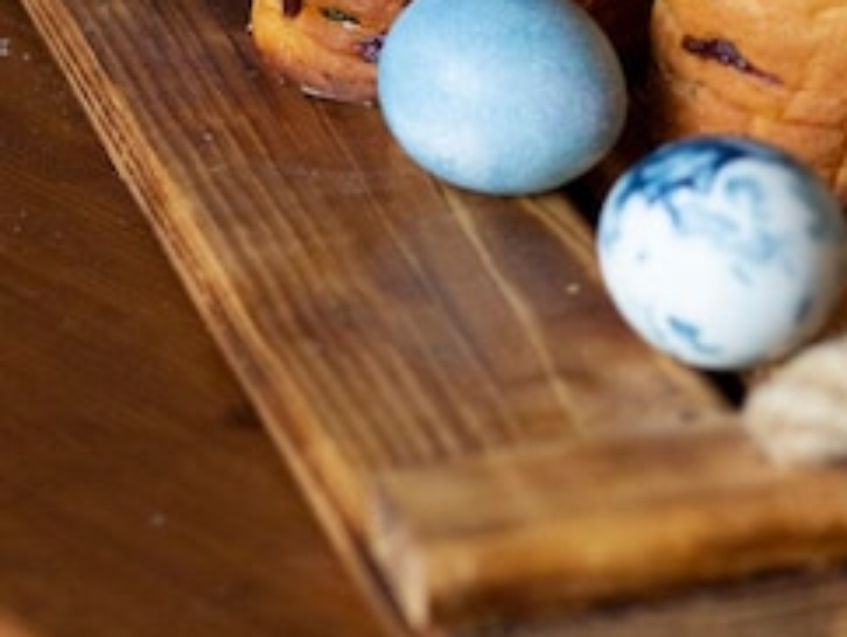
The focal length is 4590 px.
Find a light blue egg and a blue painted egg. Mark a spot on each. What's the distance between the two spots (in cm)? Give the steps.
Light blue egg: pixel (722, 250), depth ≈ 92.2 cm
Blue painted egg: pixel (502, 85), depth ≈ 100.1 cm
Difference in the image plane ≈ 5.5 cm
Depth difference = 100.1 - 92.2 = 7.9 cm
Straight-line distance = √(difference in the image plane² + depth difference²) = √(5.5² + 7.9²) = 9.6 cm
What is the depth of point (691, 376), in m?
0.929
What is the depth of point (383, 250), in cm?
98.6
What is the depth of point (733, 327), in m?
0.921
